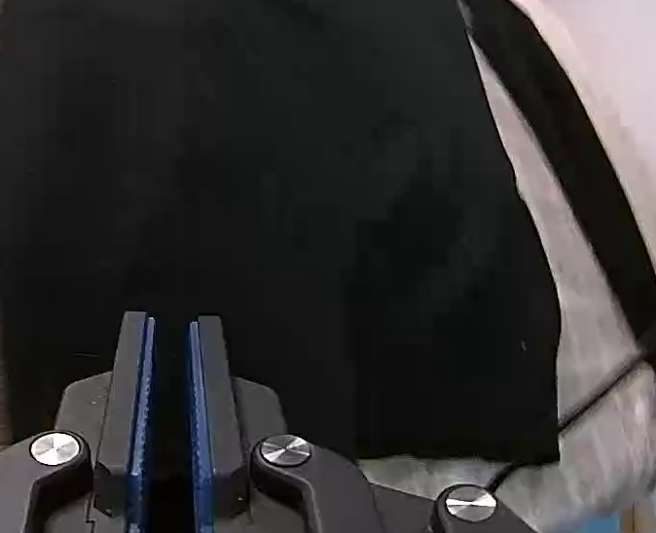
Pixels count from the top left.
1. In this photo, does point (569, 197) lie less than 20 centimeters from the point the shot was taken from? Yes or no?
no
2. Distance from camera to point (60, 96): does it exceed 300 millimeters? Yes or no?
no
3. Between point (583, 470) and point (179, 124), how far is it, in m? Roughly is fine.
0.28 meters
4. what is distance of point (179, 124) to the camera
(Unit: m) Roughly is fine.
0.17 meters
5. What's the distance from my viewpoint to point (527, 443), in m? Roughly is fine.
0.25 meters
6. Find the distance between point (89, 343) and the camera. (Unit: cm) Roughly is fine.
14 centimeters
